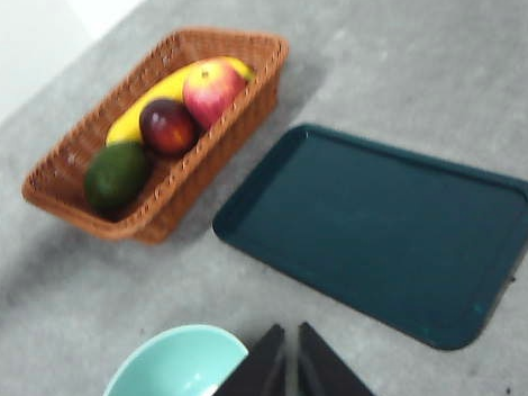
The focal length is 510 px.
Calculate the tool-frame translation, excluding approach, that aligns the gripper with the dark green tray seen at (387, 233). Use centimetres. Right: 8.4 cm / down: 9.6 cm.
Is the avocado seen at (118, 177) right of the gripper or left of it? Left.
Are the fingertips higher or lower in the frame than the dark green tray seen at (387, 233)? Lower.
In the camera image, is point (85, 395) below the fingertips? Yes.
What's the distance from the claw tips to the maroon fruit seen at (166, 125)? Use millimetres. Approx. 447 mm.
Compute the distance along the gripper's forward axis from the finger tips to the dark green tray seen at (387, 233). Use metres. Approx. 0.295 m.
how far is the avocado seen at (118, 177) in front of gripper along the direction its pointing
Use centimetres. Approx. 38.7 cm.
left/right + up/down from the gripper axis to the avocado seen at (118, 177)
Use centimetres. Left: 17.1 cm / down: 7.3 cm.
